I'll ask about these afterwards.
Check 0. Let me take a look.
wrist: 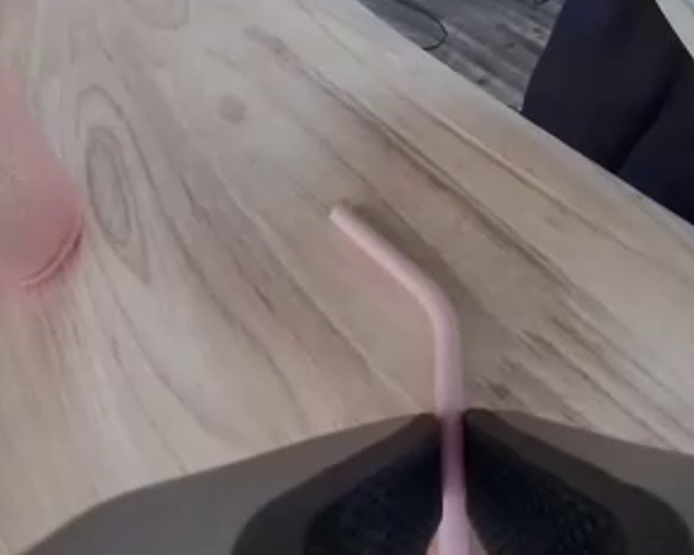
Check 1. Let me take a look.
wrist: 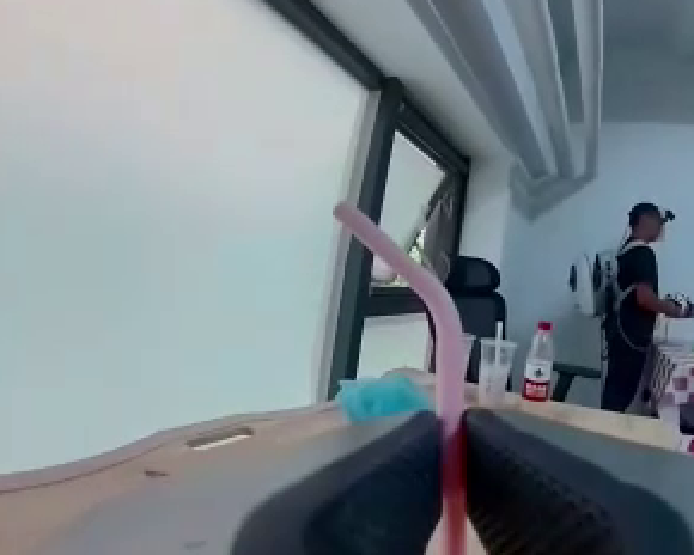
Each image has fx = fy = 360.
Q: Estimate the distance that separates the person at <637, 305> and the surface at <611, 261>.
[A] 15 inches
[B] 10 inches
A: A
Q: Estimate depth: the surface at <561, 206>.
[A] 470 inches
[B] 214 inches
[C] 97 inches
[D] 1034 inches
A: C
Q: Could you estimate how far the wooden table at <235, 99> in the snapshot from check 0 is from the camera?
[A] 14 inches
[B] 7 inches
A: B
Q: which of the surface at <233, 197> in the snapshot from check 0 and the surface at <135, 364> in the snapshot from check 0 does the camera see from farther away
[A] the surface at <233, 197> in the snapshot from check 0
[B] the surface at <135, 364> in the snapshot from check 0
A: A
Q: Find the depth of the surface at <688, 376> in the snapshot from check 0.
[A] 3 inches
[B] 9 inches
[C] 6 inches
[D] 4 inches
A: D
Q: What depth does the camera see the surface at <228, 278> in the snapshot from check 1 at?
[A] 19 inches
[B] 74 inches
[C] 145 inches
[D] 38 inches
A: D
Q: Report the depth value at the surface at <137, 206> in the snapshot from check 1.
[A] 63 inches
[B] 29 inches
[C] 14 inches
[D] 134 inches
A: B
